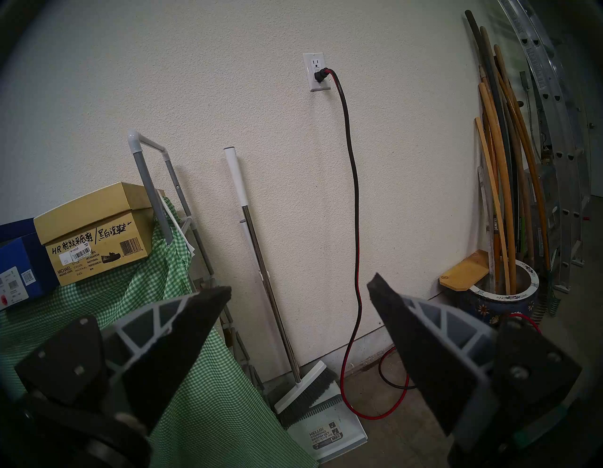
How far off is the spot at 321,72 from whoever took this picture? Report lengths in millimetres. Roughly 612 millimetres.
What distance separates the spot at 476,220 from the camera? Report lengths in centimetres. Roughly 104.2 centimetres.
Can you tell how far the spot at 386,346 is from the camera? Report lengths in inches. Roughly 40.3 inches.
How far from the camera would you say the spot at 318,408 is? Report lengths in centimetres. Roughly 86.5 centimetres.
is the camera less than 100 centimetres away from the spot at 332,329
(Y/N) Y.
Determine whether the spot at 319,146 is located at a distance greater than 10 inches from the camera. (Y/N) Y.
